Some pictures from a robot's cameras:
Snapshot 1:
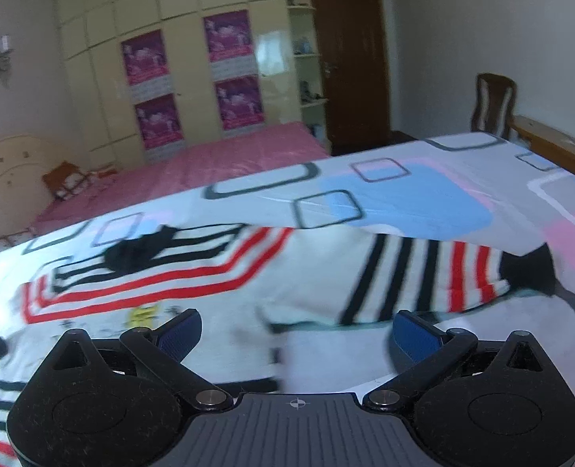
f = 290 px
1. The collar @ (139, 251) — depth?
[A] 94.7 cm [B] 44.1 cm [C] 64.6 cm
B
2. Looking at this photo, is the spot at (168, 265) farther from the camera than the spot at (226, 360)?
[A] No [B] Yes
B
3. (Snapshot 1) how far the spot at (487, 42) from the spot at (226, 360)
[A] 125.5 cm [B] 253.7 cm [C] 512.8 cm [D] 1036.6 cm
B
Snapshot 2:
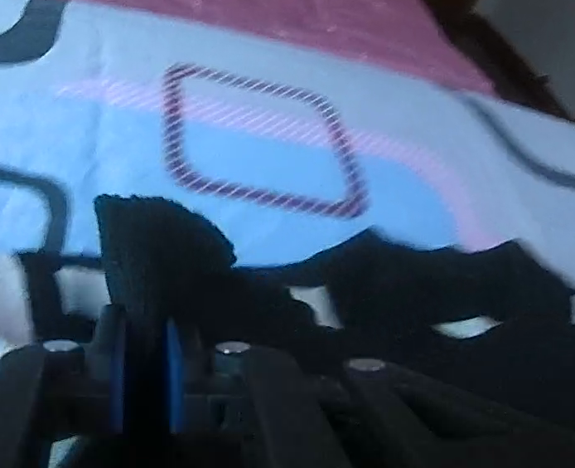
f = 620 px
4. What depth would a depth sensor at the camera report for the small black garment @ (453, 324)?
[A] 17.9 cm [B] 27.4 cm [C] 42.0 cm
B
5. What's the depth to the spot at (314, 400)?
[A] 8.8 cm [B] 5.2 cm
A
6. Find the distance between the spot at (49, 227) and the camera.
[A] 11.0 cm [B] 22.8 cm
B
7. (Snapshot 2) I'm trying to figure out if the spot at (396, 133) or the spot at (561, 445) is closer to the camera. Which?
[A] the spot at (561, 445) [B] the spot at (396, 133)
A
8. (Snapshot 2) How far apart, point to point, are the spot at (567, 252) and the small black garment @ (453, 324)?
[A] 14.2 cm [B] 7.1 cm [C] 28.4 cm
A
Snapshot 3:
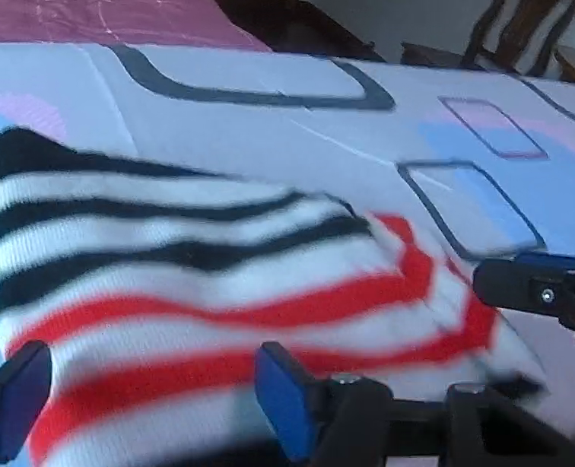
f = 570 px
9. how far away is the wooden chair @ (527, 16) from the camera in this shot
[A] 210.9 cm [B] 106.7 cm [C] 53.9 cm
A
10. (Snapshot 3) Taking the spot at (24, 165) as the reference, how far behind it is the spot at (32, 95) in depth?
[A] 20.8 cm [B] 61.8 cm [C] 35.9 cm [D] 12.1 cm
D
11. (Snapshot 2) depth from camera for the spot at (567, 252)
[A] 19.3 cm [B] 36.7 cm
B
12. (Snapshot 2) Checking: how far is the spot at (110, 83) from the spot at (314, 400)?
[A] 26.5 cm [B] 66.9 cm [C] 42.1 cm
A
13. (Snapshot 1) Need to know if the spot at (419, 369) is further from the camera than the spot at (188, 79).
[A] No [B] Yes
A
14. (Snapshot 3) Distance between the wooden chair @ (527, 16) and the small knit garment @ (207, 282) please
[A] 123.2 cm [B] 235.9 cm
B
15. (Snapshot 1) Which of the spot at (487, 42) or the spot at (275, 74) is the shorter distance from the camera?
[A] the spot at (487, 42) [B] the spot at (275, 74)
A
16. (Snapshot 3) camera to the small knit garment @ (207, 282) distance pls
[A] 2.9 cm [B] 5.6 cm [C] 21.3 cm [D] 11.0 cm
C
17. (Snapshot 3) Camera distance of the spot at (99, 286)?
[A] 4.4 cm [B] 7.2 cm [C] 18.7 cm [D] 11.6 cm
C
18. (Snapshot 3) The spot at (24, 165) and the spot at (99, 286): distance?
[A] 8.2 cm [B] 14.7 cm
A
